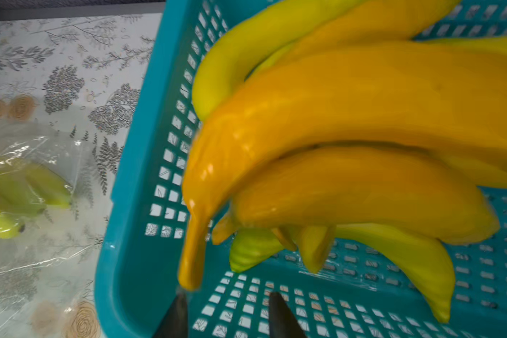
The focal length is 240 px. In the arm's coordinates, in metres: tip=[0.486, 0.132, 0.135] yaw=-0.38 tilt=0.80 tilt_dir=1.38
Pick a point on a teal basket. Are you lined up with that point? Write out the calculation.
Teal basket: pixel (138, 175)
Spot straight below the gripper: (246, 285)
Error right in the picture ≈ -0.050 m
Error up in the picture ≈ 0.055 m
Picture right, in the arm's axes = (cos(yaw), sin(yaw)) = (cos(-0.38), sin(-0.38)) = (0.929, -0.371)
Picture up, in the arm's axes = (-sin(yaw), cos(yaw)) = (0.371, 0.929)
Move = error right · picture right + error up · picture up = -0.050 · (0.929, -0.371) + 0.055 · (0.371, 0.929) = (-0.026, 0.070) m
Goal = tip + move = (0.486, 0.132) + (-0.026, 0.070) = (0.460, 0.202) m
Distance to move = √((-0.026)² + 0.070²) = 0.075 m
Lined up (within 0.02 m)? 0.075 ≥ 0.02, so no
